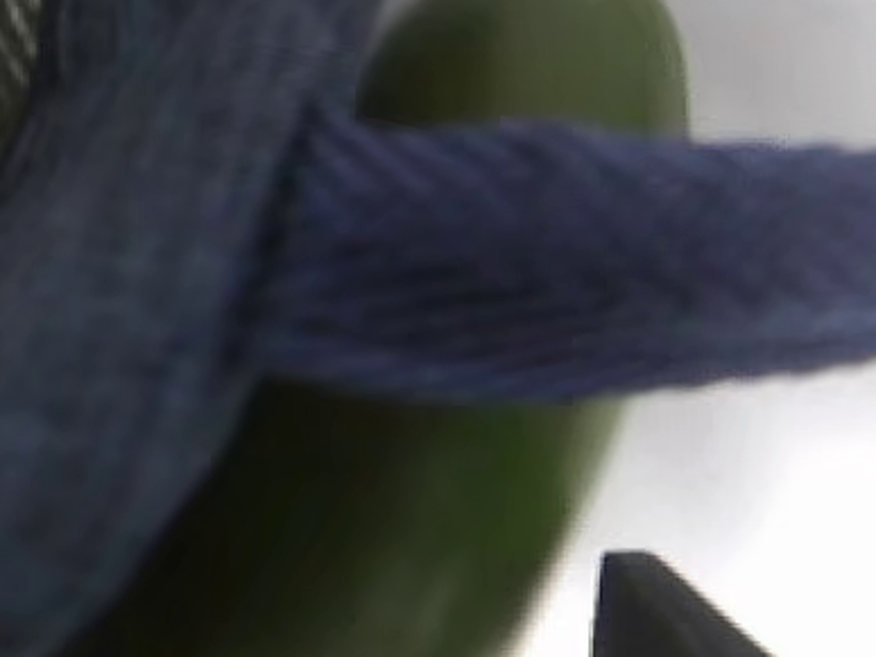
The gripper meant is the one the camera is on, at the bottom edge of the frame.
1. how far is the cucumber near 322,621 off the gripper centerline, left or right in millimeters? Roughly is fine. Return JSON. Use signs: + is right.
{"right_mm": -3}
